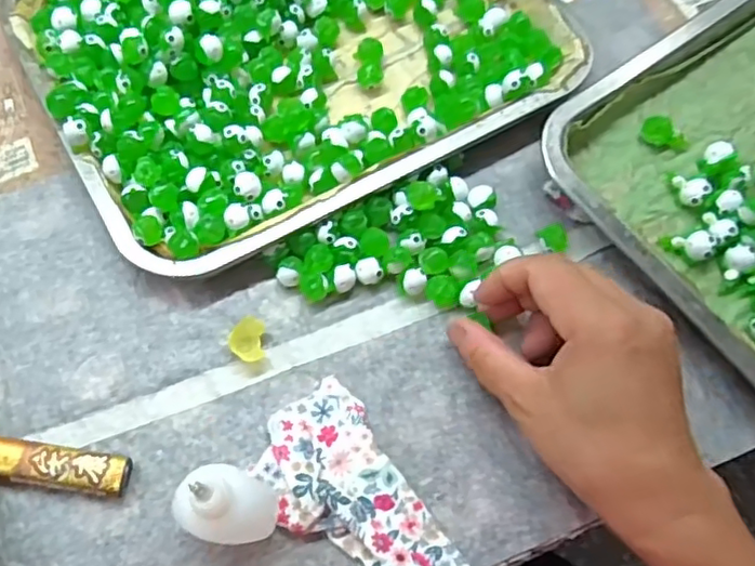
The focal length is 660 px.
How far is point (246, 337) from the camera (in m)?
0.340
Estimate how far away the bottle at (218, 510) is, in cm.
27.1
